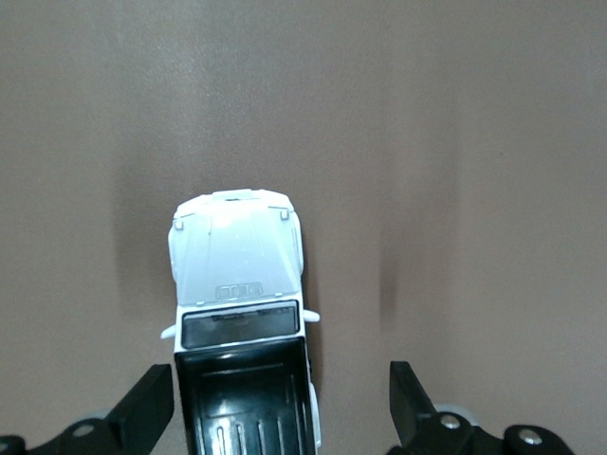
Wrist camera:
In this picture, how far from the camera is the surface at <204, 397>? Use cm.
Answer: From where the picture was taken, the surface at <204, 397> is about 12.2 cm away.
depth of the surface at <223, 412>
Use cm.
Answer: The z-distance from the camera to the surface at <223, 412> is 12.3 cm.
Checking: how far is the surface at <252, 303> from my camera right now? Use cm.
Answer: The camera is separated from the surface at <252, 303> by 13.7 cm.
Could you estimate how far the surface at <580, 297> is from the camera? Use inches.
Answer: The z-distance from the camera to the surface at <580, 297> is 7.4 in.
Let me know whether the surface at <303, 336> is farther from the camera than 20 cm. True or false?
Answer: False.
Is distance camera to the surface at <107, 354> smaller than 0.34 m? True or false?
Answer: True.
